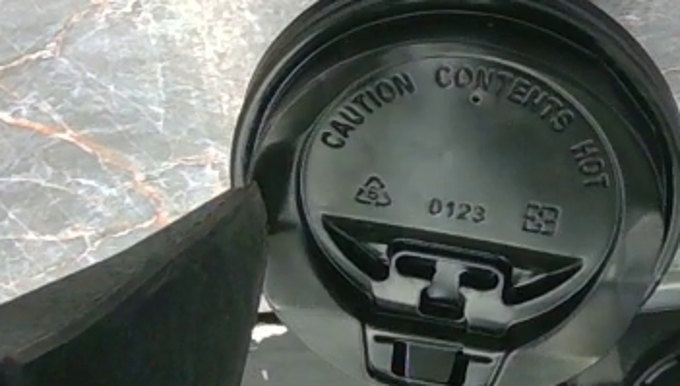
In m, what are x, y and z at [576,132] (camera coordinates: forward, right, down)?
(0.137, 0.040, -0.010)

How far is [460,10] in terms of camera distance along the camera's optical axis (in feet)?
0.45

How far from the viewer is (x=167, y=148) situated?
10.97 inches

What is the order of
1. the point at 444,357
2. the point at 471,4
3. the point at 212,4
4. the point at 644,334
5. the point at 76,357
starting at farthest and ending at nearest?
the point at 644,334
the point at 212,4
the point at 444,357
the point at 471,4
the point at 76,357

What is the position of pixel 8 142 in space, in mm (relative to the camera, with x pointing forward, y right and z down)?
(285, -102, -17)

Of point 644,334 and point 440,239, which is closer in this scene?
point 440,239

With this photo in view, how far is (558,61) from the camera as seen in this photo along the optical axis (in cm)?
13.4

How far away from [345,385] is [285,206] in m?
0.18

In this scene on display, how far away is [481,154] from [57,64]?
0.17 metres

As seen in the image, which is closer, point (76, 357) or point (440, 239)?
point (76, 357)

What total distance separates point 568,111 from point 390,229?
0.126ft

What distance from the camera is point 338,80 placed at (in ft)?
0.46

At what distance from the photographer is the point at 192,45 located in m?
0.26

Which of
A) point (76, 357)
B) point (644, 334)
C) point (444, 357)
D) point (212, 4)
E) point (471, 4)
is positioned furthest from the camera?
point (644, 334)

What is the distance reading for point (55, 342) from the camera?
0.09m

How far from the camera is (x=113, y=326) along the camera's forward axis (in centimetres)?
9.7

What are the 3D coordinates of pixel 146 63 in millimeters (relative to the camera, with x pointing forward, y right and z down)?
(263, -57, -39)

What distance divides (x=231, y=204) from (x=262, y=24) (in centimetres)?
12.4

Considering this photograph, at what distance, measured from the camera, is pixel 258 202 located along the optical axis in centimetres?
14.8

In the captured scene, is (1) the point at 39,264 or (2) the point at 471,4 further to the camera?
(1) the point at 39,264

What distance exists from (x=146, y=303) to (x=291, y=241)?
53 mm

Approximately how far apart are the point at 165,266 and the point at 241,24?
0.15 m

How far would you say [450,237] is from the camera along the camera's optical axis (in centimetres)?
15.0
